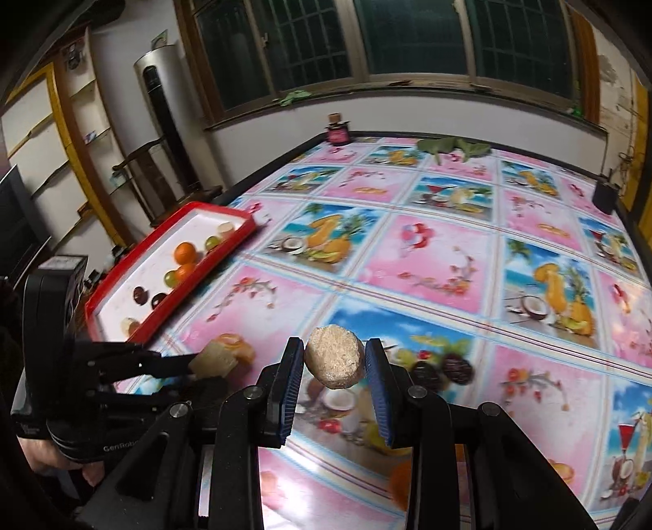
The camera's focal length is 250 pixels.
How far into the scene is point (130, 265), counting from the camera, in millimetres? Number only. 351
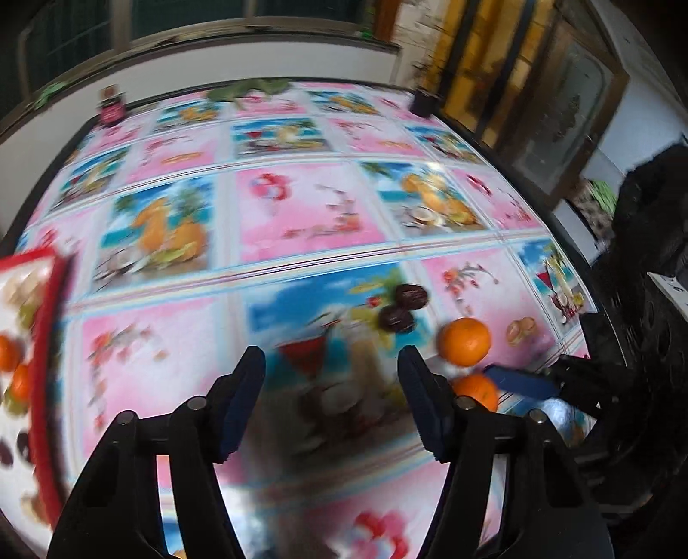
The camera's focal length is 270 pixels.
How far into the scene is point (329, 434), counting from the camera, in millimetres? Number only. 138
